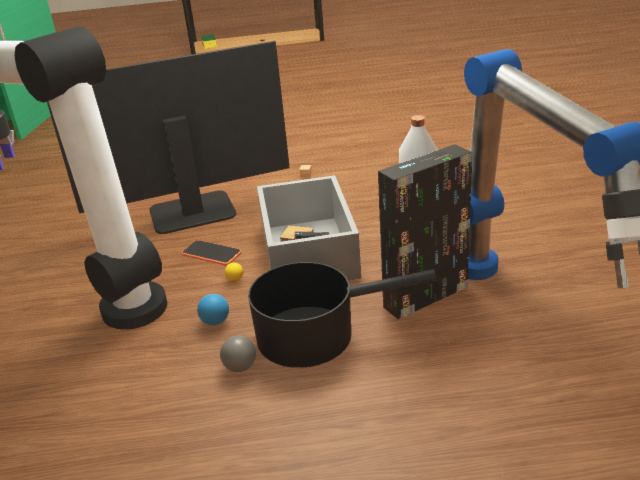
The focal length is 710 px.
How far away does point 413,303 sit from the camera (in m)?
1.467

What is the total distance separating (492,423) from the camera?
1198 mm

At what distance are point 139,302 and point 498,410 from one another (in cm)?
77.2

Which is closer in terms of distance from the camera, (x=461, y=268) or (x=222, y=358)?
(x=222, y=358)

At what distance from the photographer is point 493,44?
10.034ft

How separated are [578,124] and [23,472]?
1102 mm

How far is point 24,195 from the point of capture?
83.46 inches

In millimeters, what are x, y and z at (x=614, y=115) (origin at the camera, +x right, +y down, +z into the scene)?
(956, -404, 2289)

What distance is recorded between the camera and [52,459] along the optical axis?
3.959 ft

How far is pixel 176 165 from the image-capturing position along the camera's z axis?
5.993 ft

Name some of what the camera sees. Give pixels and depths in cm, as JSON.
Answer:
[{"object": "pot", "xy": [306, 301], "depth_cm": 151.2}, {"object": "ball", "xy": [238, 353], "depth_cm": 132.1}]

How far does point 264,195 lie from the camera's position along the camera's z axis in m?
1.780

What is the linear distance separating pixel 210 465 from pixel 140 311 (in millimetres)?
446

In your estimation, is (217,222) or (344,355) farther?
(217,222)

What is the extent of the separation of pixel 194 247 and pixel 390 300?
22.03 inches

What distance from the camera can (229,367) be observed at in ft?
4.370

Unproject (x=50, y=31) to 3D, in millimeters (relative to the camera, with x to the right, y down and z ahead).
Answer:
(-1035, -801, 2708)

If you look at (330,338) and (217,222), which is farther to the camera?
(217,222)
